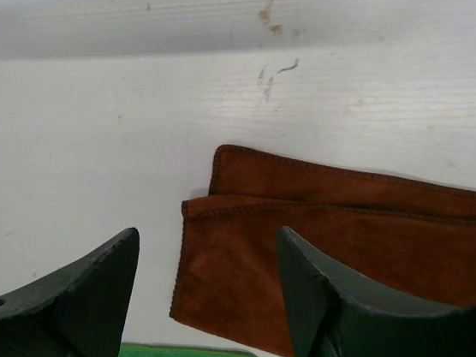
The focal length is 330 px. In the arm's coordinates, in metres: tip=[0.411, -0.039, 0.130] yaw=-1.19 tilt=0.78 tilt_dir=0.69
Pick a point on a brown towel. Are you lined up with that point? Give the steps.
Brown towel: at (421, 237)
Spot straight below the gripper: (255, 193)
Gap right in the picture ≈ 0.116 m
Gap up in the picture ≈ -0.025 m
Picture right, in the arm's axes = (cos(yaw), sin(yaw)) = (cos(-1.19), sin(-1.19)) = (0.372, -0.928)
Picture up, in the arm's axes = (-sin(yaw), cos(yaw)) = (0.928, 0.372)
Move = gap right × picture right + gap up × picture up = 0.116 × (0.372, -0.928) + (-0.025) × (0.928, 0.372) = (0.020, -0.117) m
Target = tip + move = (0.411, -0.039) + (0.020, -0.117) = (0.431, -0.156) m
Distance to move = √(0.020² + (-0.117)²) = 0.119 m
Lined up (within 0.02 m)? 0.119 ≥ 0.02, so no
